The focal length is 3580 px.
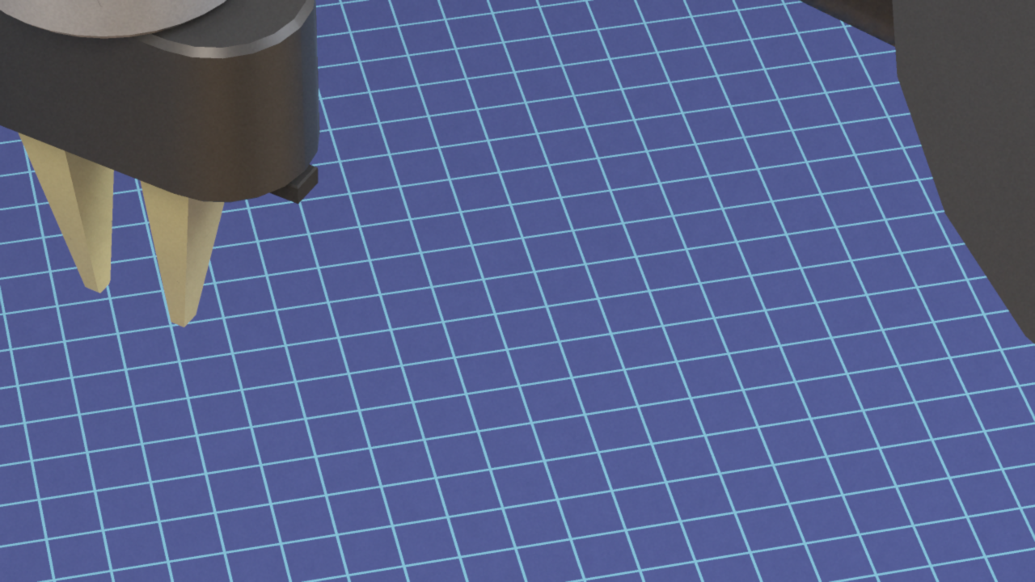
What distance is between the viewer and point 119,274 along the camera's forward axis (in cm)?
219.7

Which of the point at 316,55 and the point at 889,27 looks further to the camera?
the point at 316,55

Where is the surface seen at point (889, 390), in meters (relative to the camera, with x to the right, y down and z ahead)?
(0.221, 0.059, 2.128)

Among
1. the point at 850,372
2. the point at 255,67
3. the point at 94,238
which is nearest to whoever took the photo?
the point at 255,67

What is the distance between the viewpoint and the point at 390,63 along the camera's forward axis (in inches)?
92.65

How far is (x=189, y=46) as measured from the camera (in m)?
0.85

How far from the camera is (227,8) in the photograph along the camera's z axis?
0.86m

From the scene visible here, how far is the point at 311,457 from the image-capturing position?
208.2cm

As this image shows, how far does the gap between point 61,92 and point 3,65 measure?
17mm

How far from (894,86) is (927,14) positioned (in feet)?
6.08

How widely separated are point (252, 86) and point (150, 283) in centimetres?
134.0

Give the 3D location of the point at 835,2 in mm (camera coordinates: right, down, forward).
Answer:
(50, -45, 558)

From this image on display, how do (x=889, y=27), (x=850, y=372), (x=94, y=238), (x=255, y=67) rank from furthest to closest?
(x=850, y=372)
(x=94, y=238)
(x=255, y=67)
(x=889, y=27)

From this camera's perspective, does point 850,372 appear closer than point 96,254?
No

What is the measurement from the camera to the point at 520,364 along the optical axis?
2.14 meters

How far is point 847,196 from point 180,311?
1.35 metres

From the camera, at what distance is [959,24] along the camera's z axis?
494 millimetres

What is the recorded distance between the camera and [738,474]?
6.807 feet

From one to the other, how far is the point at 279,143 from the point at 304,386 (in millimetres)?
1252

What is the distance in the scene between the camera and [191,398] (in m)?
2.12

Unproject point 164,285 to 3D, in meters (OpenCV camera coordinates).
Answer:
(-0.093, -0.001, 0.942)

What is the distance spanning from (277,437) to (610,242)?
0.865 ft
